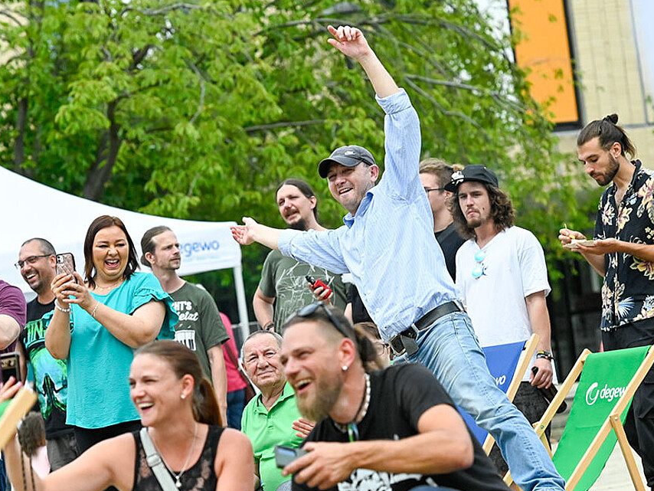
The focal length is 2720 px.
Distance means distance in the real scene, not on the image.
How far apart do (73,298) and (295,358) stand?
416 centimetres

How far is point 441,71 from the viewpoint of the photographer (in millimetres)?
33871

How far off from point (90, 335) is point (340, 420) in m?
4.93

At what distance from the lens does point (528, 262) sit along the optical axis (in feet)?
46.4

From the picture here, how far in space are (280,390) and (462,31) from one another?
20379 millimetres

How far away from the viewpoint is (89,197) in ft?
100

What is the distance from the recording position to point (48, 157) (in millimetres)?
30857

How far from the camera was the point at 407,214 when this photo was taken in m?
12.0

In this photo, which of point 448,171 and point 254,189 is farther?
point 254,189

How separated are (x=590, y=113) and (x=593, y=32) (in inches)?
55.9

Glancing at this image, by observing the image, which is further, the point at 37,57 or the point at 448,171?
the point at 37,57

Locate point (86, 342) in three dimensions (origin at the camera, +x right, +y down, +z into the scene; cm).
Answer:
(-115, 47, 1308)

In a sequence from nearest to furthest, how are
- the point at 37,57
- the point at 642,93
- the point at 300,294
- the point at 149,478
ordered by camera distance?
the point at 149,478 < the point at 300,294 < the point at 37,57 < the point at 642,93

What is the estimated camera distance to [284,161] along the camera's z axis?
2982 cm

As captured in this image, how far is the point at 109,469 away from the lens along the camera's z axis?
28.1 ft

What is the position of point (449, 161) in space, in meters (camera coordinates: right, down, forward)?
(1.52, -1.04, 33.66)

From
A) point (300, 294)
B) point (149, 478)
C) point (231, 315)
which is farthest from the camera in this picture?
point (231, 315)

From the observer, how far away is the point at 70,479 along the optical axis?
8366 millimetres

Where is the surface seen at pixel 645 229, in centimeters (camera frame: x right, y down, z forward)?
(162, -8, 1391)

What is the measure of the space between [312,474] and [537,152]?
27348 millimetres

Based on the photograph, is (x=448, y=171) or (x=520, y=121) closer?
(x=448, y=171)

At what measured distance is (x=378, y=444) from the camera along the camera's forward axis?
7.63 meters

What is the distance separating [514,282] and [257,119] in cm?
1634
